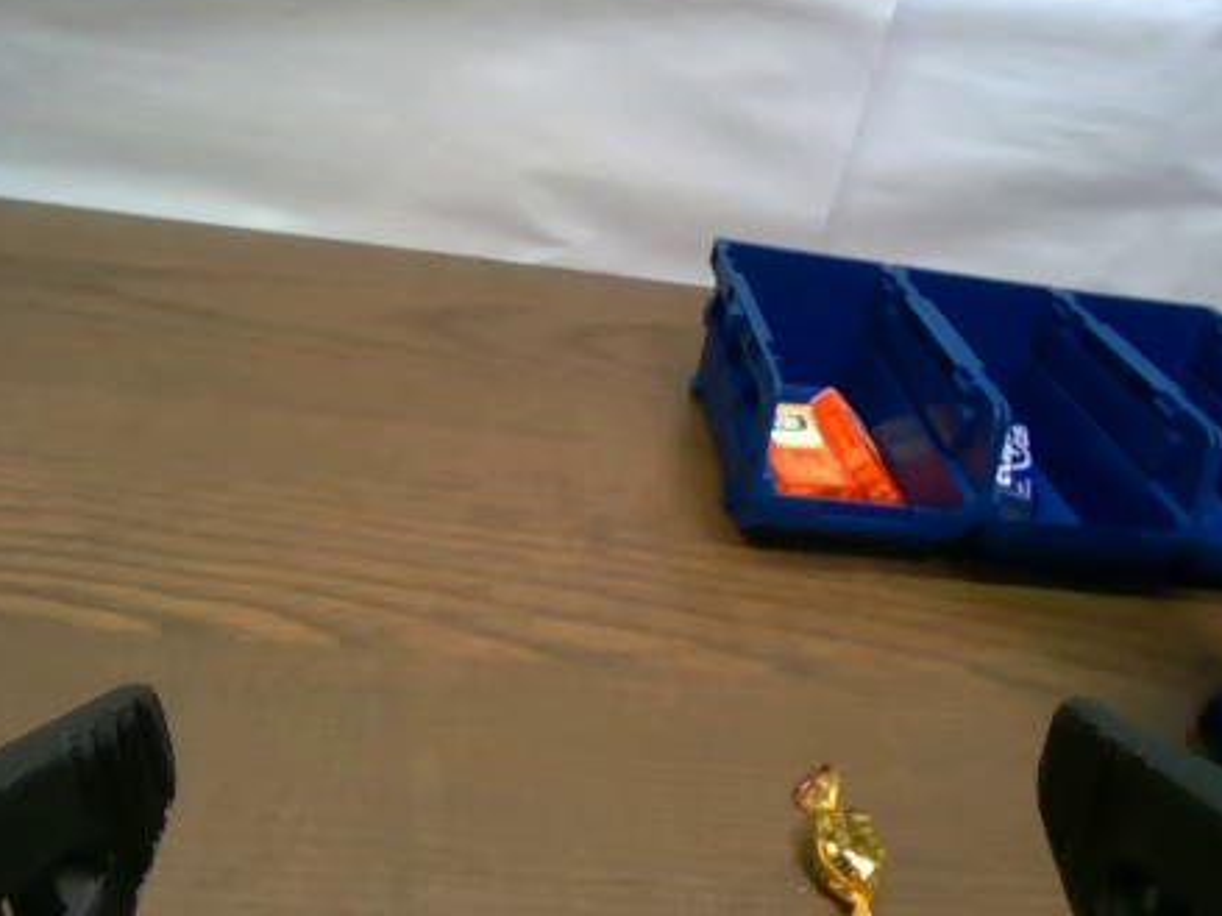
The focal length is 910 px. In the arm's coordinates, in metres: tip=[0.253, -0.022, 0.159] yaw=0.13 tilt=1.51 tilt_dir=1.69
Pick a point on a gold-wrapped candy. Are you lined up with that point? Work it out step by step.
Gold-wrapped candy: at (844, 856)
Spot straight below the gripper: below the image
Error right in the image ≈ 0.097 m
Error up in the image ≈ 0.103 m
Image right, in the arm's axes = (cos(yaw), sin(yaw)) = (cos(0.13), sin(0.13)) = (0.992, 0.130)
Image up, in the arm's axes = (-sin(yaw), cos(yaw)) = (-0.130, 0.992)
Move = error right × image right + error up × image up = 0.097 × (0.992, 0.130) + 0.103 × (-0.130, 0.992) = (0.083, 0.115) m
Goal = tip + move = (0.253, -0.022) + (0.083, 0.115) = (0.336, 0.093) m
Length of the move = √(0.083² + 0.115²) = 0.142 m
Lined up (within 0.02 m)? 0.142 ≥ 0.02, so no
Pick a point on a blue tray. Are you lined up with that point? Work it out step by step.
Blue tray: at (1137, 382)
Spot straight below the gripper: below the image
Error right in the image ≈ 0.251 m
Error up in the image ≈ 0.317 m
Image right, in the arm's axes = (cos(yaw), sin(yaw)) = (cos(0.13), sin(0.13)) = (0.992, 0.130)
Image up, in the arm's axes = (-sin(yaw), cos(yaw)) = (-0.130, 0.992)
Move = error right × image right + error up × image up = 0.251 × (0.992, 0.130) + 0.317 × (-0.130, 0.992) = (0.208, 0.347) m
Goal = tip + move = (0.253, -0.022) + (0.208, 0.347) = (0.461, 0.325) m
Length of the move = √(0.208² + 0.347²) = 0.405 m
Lined up (within 0.02 m)? 0.405 ≥ 0.02, so no
